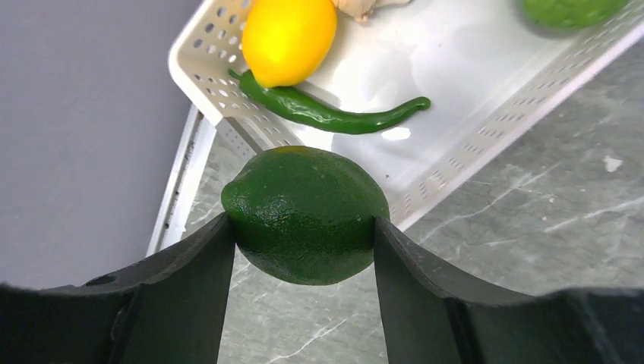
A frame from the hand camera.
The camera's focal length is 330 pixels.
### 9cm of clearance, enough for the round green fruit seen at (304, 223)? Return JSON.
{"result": true}

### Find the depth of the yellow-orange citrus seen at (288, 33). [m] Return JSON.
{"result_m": 0.238}

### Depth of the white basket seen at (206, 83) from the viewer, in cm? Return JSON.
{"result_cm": 25.3}

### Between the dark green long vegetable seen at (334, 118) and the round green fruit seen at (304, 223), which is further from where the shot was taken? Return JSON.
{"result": "dark green long vegetable"}

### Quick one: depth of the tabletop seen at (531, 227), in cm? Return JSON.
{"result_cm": 27.0}

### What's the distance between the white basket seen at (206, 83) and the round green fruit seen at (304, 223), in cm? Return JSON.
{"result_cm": 17.7}

